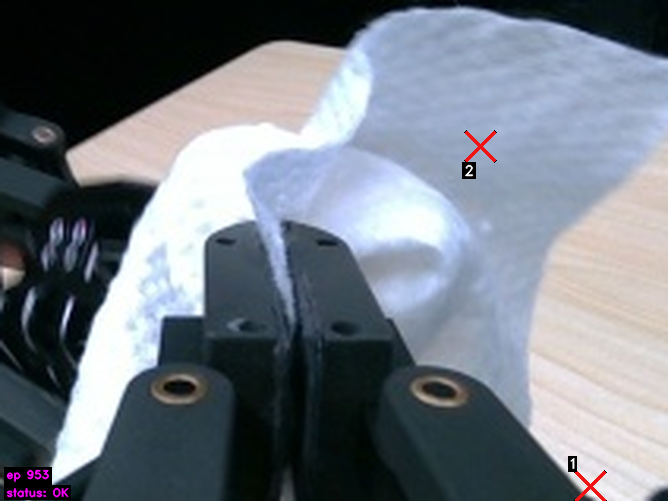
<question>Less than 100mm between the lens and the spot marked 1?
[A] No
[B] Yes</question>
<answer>A</answer>
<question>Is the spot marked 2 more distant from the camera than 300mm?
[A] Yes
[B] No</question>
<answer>B</answer>
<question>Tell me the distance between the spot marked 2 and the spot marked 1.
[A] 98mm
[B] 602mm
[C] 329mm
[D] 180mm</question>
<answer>D</answer>
